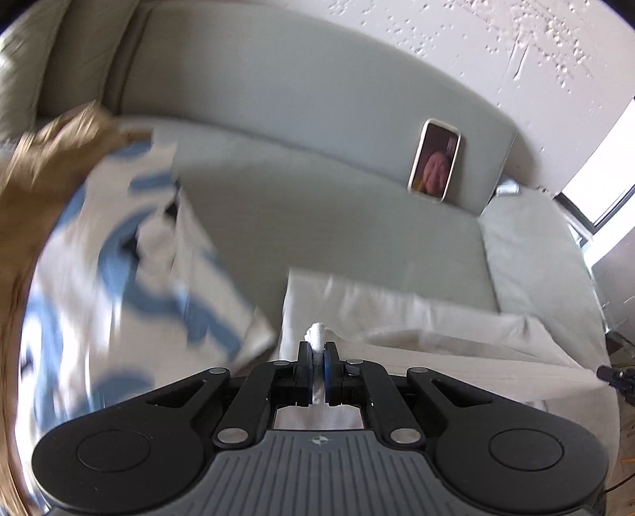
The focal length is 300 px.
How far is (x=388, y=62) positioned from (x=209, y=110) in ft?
1.231

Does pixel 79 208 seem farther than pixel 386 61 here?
No

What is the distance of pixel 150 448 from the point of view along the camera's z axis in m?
0.049

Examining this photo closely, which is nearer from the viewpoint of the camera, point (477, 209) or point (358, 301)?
point (358, 301)

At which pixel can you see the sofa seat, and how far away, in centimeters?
(317, 223), 40.0 centimeters

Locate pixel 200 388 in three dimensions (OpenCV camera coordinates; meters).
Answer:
(-0.036, 0.033, 0.078)

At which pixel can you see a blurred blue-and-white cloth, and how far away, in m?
(131, 274), 0.206 m

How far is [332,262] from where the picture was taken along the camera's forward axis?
366 millimetres

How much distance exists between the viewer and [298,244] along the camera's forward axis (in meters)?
0.364

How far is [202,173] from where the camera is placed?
0.387m

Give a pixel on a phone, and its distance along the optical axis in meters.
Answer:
(433, 161), 0.530 meters

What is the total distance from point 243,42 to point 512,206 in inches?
27.06

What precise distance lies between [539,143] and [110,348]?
0.983 metres

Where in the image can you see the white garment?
[397, 322]

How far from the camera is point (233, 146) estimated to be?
45.4cm

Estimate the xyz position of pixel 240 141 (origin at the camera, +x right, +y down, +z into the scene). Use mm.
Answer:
(-143, -243, 471)

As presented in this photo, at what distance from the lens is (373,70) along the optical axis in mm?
463

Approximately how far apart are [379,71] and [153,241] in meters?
0.512

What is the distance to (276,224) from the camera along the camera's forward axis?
1.221 feet

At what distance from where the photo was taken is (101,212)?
0.684 feet

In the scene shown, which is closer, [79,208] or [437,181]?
[79,208]
